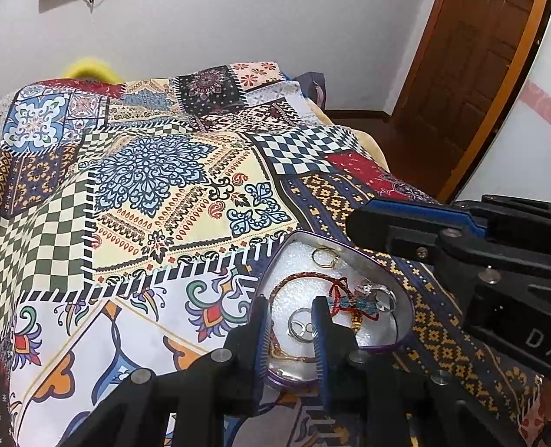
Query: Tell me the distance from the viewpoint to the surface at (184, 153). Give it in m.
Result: I'd say 0.253 m.
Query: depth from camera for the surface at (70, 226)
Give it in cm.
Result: Around 17.9 cm.
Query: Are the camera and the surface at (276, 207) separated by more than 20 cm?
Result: yes
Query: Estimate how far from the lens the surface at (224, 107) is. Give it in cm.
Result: Approximately 55.9 cm.
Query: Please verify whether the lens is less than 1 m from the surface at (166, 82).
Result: yes
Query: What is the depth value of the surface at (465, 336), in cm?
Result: Somewhere near 15.3 cm.
